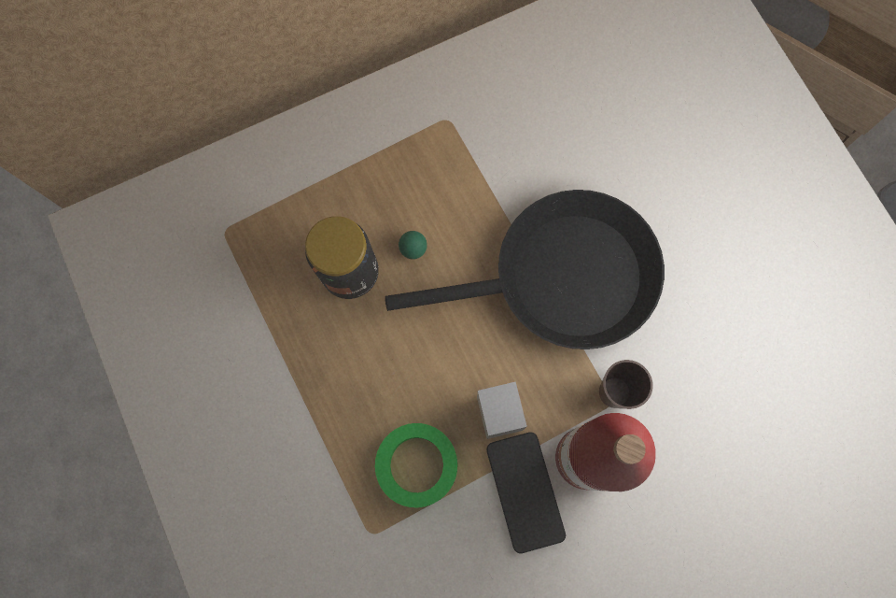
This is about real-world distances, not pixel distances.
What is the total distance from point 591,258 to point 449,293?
0.229 metres

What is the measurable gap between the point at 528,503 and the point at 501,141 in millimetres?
550

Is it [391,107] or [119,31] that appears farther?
[391,107]

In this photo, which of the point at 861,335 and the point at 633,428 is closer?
the point at 633,428

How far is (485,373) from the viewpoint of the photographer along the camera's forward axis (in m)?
1.138

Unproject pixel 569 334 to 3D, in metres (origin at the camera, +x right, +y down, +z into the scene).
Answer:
(0.179, 0.052, 1.144)

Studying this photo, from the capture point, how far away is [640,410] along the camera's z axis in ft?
3.678

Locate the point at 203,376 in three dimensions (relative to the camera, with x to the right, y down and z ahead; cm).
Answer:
(-36.2, 11.4, 114.8)

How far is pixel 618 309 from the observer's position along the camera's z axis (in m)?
1.151

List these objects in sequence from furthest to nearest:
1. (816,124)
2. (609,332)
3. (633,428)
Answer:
(816,124), (609,332), (633,428)

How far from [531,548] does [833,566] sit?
0.415m

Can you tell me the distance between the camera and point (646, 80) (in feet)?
4.069

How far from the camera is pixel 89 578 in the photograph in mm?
1877

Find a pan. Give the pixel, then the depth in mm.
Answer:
[570, 271], 1166 mm

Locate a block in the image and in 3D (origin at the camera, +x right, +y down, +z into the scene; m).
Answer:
[501,410], at (0.072, 0.150, 1.043)

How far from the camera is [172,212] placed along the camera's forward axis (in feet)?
3.964

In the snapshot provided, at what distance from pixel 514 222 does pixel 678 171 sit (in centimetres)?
27.9

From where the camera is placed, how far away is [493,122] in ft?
4.035

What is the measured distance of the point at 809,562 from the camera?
3.505 feet
